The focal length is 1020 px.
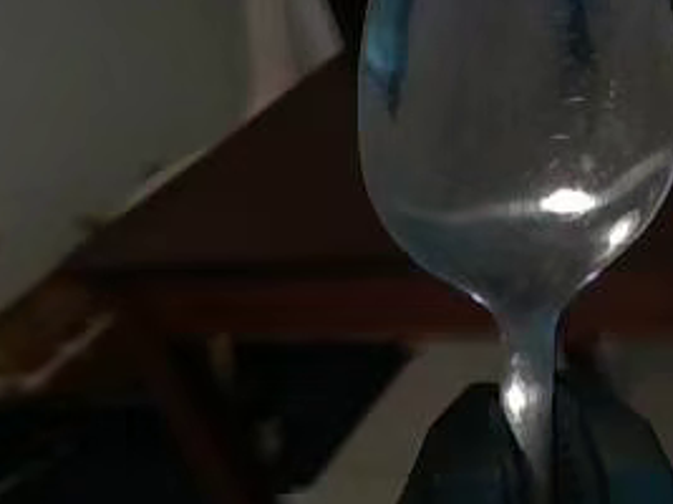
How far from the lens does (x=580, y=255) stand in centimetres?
11.8

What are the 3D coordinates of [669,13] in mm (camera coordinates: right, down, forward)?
(42, -30, 126)

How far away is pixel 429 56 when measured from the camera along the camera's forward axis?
0.126 metres

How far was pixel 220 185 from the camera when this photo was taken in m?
0.869

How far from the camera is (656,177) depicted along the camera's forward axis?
0.121m

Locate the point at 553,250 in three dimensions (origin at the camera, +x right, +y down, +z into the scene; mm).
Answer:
(26, 0, 118)

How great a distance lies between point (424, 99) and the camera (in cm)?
12.6

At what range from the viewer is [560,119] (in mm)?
119

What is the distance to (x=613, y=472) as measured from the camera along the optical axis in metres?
0.081

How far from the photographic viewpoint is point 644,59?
120mm

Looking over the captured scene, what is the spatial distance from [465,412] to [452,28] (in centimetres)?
5.1

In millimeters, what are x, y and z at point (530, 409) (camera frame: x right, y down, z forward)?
(19, 15, 97)

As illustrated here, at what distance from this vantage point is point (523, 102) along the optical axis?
120 millimetres
